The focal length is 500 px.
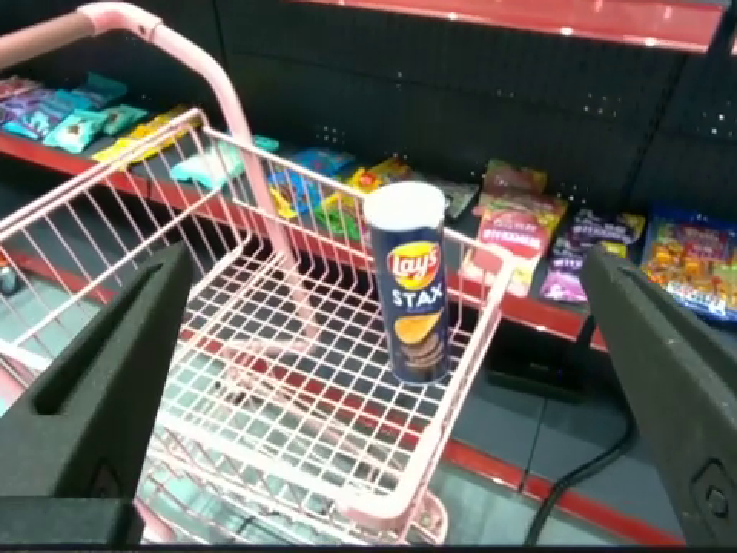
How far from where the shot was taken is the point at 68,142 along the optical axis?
109.2 centimetres

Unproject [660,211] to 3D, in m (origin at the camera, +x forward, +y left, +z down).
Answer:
(0.863, -0.498, -0.111)

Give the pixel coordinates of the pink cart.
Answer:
(131, 19)

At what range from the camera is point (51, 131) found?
3.708ft

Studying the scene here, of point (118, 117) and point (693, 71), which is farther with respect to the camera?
point (118, 117)

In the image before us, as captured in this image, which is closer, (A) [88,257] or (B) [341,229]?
(B) [341,229]

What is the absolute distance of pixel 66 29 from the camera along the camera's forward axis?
1.824ft

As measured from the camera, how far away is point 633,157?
2.807 feet

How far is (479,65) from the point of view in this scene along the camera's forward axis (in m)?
0.859

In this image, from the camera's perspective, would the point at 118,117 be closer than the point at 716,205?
No

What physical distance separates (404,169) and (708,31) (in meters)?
0.589

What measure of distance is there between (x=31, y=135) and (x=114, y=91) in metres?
0.225

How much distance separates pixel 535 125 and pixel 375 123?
30.8cm

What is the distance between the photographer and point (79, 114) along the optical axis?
1135 mm

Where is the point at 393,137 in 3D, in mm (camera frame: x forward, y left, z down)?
(1016, -51, -280)

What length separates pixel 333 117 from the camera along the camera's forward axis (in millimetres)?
1040

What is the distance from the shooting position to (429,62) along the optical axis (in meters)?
0.891

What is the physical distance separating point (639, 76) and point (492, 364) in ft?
2.023
